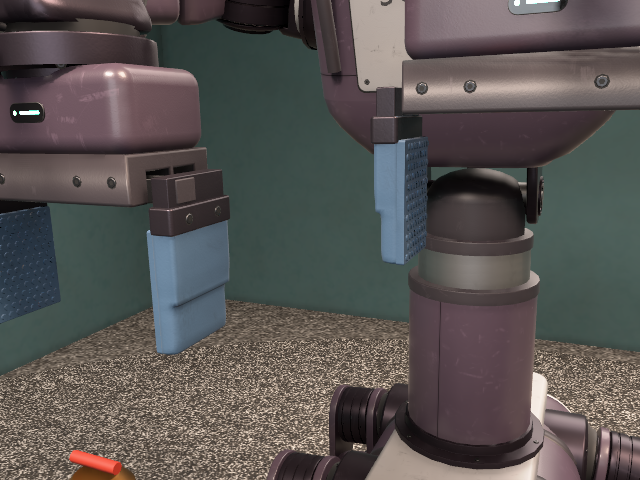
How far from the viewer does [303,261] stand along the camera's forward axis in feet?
10.036

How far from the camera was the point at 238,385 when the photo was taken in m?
2.251

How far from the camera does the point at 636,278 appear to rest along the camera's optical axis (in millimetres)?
2425

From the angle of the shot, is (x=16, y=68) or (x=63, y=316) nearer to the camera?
(x=16, y=68)

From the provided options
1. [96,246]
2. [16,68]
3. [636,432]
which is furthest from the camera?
[96,246]

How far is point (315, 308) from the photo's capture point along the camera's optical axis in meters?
3.087

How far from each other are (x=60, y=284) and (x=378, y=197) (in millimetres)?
2682

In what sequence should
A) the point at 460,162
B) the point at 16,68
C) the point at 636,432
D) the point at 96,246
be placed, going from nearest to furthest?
the point at 16,68 → the point at 460,162 → the point at 636,432 → the point at 96,246

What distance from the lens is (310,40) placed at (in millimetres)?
647

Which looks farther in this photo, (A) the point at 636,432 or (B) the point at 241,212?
(B) the point at 241,212

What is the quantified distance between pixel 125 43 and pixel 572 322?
2.660m

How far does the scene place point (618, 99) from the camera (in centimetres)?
19.2

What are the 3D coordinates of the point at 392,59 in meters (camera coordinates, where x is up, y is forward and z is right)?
(0.180, 0.577, 0.072)

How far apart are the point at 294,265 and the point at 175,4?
2.547 metres

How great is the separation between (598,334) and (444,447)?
210.2 cm

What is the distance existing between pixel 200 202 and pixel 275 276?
2926 mm

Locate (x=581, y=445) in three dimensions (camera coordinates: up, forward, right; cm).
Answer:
(-29.5, 83.2, 37.5)

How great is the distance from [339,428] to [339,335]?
175.2 cm

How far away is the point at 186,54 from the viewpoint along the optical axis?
3.096 m

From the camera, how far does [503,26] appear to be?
201 mm

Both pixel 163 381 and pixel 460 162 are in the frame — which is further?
pixel 163 381

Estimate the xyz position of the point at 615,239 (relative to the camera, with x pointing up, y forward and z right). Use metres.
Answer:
(0.002, 2.427, 1.237)

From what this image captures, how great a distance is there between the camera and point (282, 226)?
3068mm
